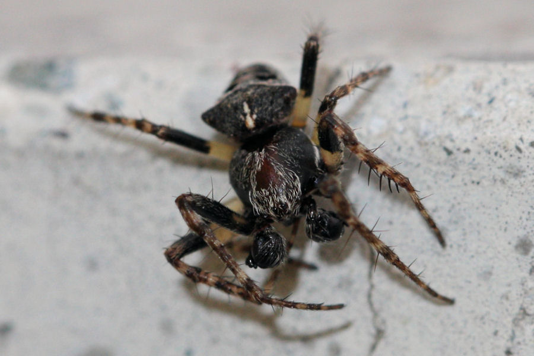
The spider — real length, in metres? Reply in plain English.
=> 0.013 m end to end.
How far is the spider from me, looking through this camera, in metres? Reply in plain English.
=> 0.022 m.
